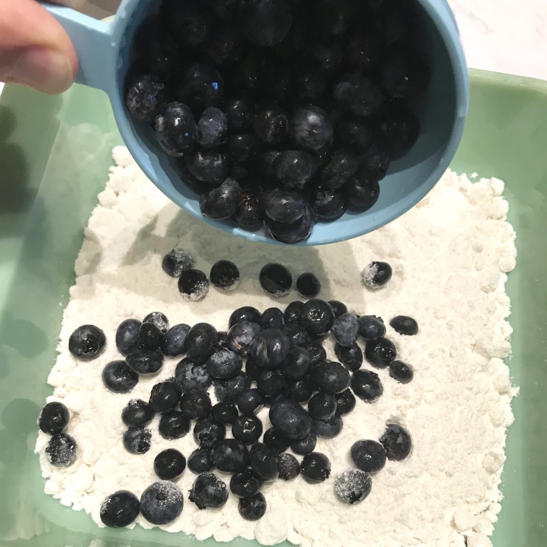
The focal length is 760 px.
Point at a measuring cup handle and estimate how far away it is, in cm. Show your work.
Pixel: (88, 46)
Edges: (68, 7), (110, 87)
Apparent size = √((110 - 68)² + (87 - 7)²) = 90 px
Physical size ≈ 2.3 cm
Depth = focal length × physical size / apparent size = 760 × 2.3 / 90 = 19.4 cm
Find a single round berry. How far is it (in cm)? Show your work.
Pixel: (161, 502)
Edges: (146, 519), (177, 486)
Apparent size = √((177 - 146)² + (519 - 486)²) = 45 px
Physical size ≈ 1.4 cm
Depth = focal length × physical size / apparent size = 760 × 1.4 / 45 = 23.6 cm
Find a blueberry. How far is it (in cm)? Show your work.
Pixel: (175, 129)
Edges: (173, 155), (177, 101)
Apparent size = √((177 - 173)² + (155 - 101)²) = 54 px
Physical size ≈ 1.4 cm
Depth = focal length × physical size / apparent size = 760 × 1.4 / 54 = 19.7 cm
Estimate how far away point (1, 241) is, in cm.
24.1
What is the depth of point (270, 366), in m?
0.24
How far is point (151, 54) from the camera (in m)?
0.20
